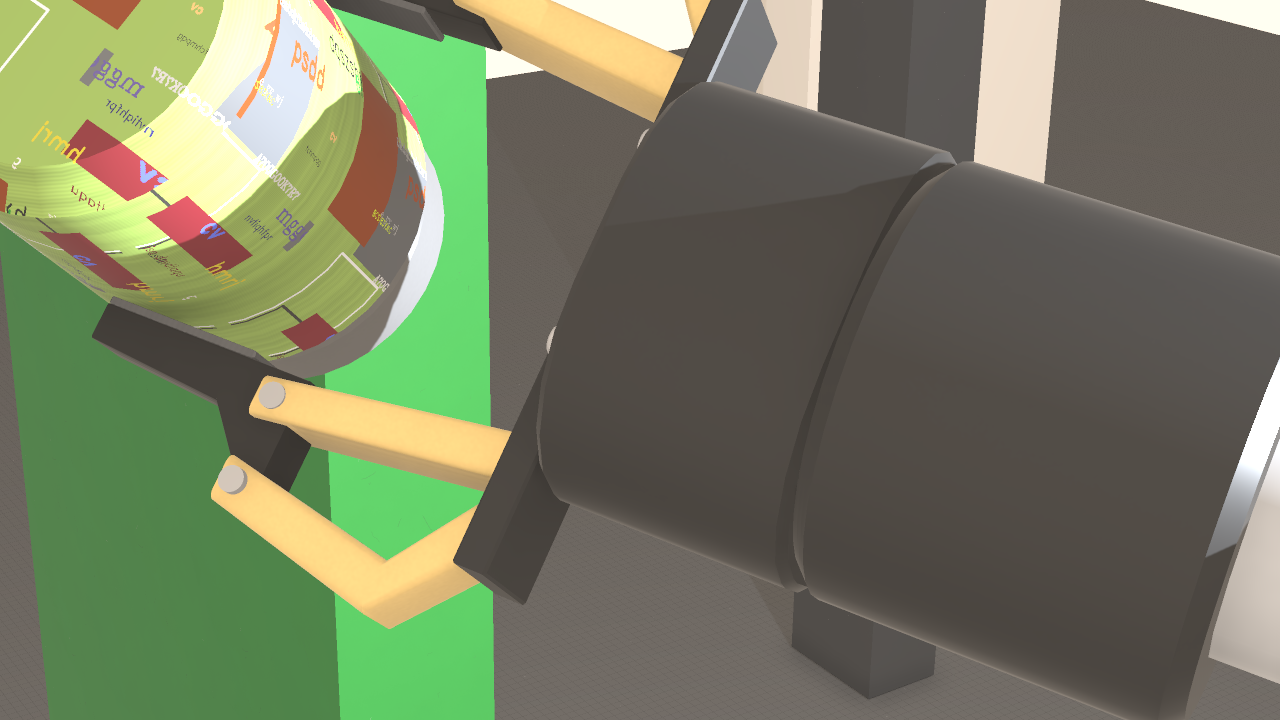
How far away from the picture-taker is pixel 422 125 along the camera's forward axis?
1.19 meters

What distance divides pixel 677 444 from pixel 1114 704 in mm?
72

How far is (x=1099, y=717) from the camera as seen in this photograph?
8.377 feet

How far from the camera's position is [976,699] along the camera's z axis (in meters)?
2.59

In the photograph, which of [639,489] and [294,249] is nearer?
[639,489]

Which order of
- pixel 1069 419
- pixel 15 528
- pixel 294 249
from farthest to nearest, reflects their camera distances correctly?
pixel 15 528 > pixel 294 249 > pixel 1069 419

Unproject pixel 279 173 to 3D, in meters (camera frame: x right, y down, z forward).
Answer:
(-0.058, -0.030, 0.341)

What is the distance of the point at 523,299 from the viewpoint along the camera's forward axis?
3.83m

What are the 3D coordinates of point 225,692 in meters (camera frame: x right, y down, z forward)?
(-0.283, 0.227, 1.451)

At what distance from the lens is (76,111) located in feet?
1.06

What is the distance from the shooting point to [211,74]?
0.32m

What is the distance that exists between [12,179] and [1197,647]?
0.19 meters

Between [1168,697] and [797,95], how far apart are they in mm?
3137

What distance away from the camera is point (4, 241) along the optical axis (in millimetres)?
1661

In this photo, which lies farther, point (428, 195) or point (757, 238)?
point (428, 195)

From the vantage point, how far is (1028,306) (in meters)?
0.29

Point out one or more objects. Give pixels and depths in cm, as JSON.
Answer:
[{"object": "jar", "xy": [219, 169], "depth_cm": 32.9}]

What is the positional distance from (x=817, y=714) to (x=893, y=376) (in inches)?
90.65
